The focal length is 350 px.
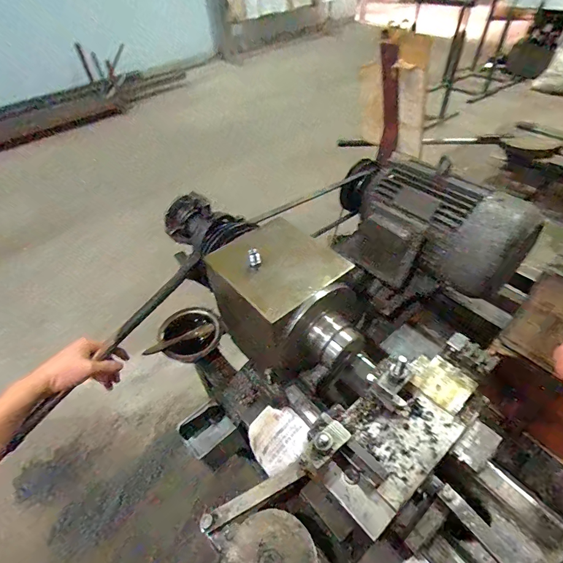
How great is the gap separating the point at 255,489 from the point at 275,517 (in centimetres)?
3.7

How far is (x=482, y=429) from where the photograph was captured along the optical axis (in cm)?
48.3

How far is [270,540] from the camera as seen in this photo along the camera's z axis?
387mm

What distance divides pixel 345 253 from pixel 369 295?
0.339 ft

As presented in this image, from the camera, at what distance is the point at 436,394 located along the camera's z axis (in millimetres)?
499

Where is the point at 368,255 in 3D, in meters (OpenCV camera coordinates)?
(0.179, -0.054, 0.718)

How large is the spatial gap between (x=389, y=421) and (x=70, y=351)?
43.9 centimetres

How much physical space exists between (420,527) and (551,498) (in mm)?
285

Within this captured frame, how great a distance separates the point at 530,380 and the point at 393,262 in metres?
0.306

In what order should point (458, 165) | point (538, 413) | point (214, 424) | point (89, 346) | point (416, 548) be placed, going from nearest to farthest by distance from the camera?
point (416, 548) → point (89, 346) → point (538, 413) → point (214, 424) → point (458, 165)

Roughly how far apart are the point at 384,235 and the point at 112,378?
55.4 cm

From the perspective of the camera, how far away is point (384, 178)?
0.762 metres

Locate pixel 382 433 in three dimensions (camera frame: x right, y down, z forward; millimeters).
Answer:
(126, 190, 433)

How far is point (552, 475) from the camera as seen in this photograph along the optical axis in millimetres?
544

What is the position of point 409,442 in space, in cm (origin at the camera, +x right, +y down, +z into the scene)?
(15.6, 19.6, 42.3)

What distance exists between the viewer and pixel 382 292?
0.733 metres

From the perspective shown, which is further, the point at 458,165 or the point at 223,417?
the point at 458,165

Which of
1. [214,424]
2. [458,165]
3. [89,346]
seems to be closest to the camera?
[89,346]

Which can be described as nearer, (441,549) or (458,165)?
(441,549)

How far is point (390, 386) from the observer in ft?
1.429

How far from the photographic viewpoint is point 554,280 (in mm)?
446

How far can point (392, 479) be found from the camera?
0.395 metres
